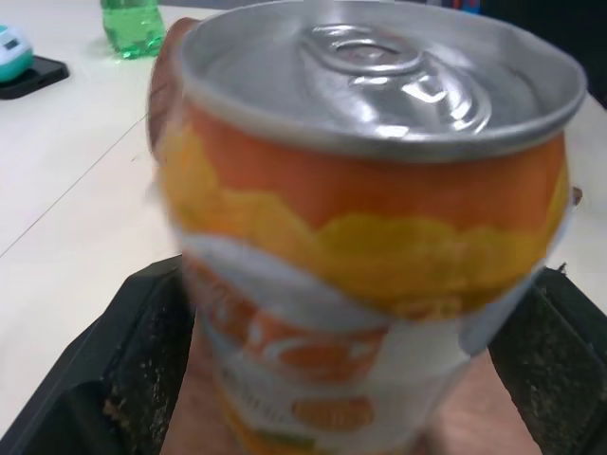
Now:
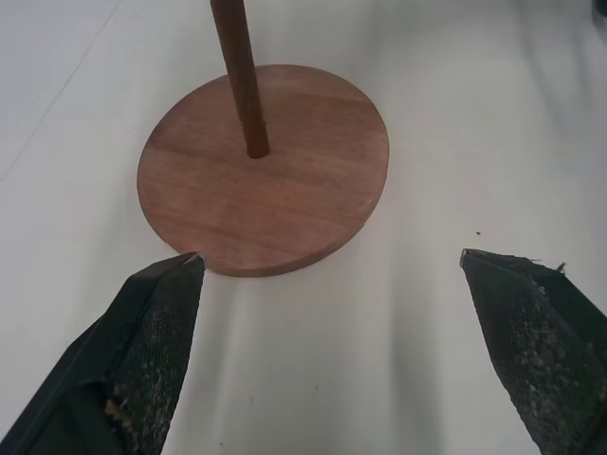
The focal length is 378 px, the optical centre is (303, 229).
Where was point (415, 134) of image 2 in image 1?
hidden
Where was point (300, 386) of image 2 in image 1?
out of view
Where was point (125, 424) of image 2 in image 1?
on the gripper
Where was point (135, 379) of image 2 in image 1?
on the gripper
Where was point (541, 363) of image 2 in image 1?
on the gripper
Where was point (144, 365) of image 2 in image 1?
on the gripper
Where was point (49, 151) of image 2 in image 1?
out of view
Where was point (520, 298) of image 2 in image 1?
on the gripper
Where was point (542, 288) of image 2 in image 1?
on the gripper
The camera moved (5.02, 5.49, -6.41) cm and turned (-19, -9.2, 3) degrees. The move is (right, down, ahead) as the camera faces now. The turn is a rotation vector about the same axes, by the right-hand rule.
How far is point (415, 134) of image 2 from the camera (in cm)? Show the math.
Match in image 1: hidden, so can't triangulate
Depth by eye ≈ 21.3 cm
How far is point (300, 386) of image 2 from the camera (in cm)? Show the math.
Match in image 1: out of view, so can't triangulate
Depth by eye ≈ 15.9 cm
